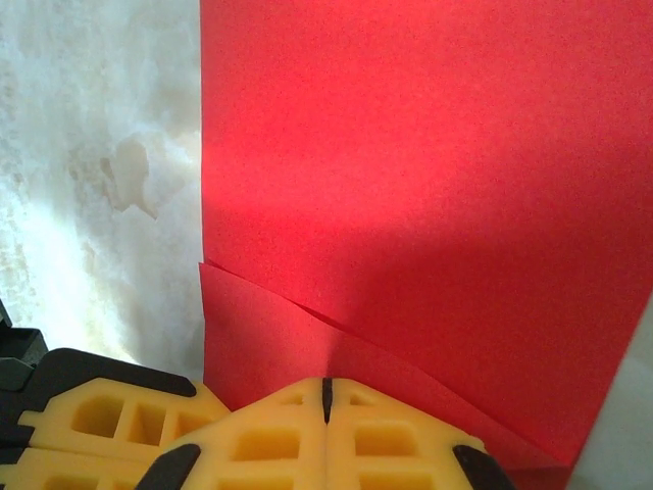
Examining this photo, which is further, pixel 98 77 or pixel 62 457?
pixel 98 77

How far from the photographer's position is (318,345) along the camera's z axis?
0.309ft

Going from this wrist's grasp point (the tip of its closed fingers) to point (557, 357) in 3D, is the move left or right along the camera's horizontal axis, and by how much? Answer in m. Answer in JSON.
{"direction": "right", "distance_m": 0.036}

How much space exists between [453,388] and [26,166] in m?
0.260

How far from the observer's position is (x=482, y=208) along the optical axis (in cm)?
6.6

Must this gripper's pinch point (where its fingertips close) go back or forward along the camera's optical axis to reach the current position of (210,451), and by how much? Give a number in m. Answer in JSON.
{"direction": "back", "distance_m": 0.030}

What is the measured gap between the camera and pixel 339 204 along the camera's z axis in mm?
85

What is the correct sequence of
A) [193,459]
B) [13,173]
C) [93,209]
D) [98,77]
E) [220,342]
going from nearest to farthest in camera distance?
[193,459]
[220,342]
[98,77]
[93,209]
[13,173]

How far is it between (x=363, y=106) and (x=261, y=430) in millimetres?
63

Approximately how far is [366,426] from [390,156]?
0.049 meters

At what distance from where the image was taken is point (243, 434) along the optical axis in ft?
0.229

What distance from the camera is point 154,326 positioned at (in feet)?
0.500

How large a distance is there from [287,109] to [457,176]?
4.3cm

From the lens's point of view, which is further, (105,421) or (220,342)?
(220,342)

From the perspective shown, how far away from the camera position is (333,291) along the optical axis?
90 millimetres

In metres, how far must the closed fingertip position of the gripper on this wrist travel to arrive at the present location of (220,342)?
0.045

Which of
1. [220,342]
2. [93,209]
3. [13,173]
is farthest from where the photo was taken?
[13,173]

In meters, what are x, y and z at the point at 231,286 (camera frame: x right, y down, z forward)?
(-0.027, 0.011, 0.115)

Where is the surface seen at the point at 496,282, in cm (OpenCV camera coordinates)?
(2.8, 0.5, 6.6)

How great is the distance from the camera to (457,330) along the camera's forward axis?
7.2 cm

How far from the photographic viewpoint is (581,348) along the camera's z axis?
0.060m

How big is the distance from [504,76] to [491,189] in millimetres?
17

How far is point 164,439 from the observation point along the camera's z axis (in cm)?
9.9

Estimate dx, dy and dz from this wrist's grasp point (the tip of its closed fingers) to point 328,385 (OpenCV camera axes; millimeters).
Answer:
(0, -6, -8)

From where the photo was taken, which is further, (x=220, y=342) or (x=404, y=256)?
(x=220, y=342)

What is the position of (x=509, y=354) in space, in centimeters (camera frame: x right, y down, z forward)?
(3.1, 1.8, 6.7)
